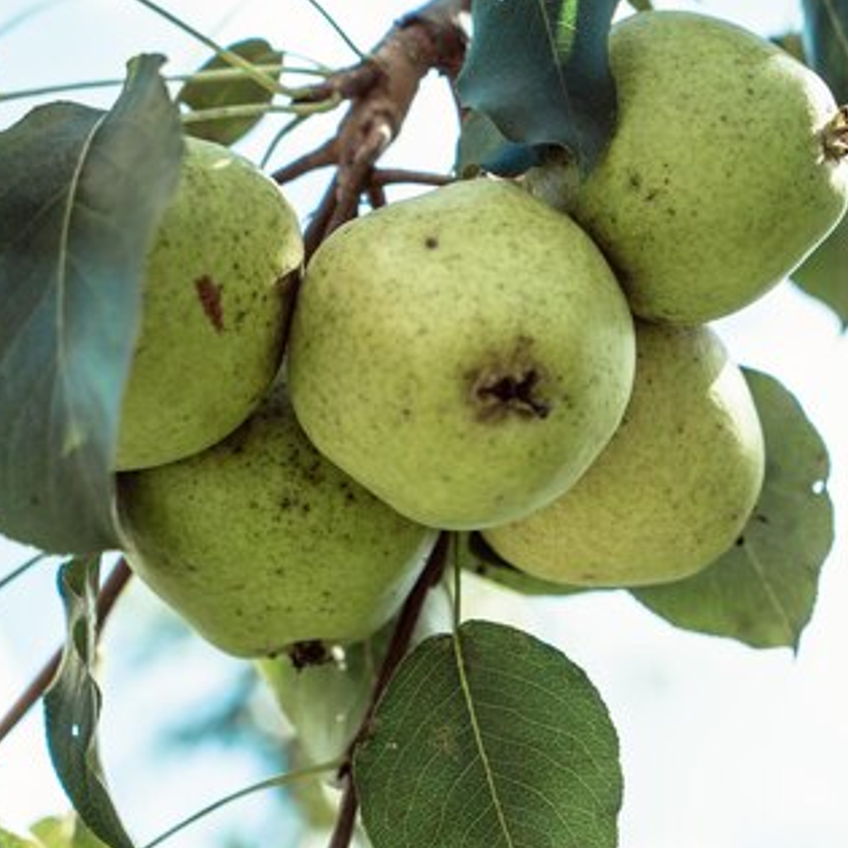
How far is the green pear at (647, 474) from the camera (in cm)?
49.7
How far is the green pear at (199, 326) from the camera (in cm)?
45.5
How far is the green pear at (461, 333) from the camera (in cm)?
44.9
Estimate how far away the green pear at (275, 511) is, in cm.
48.3
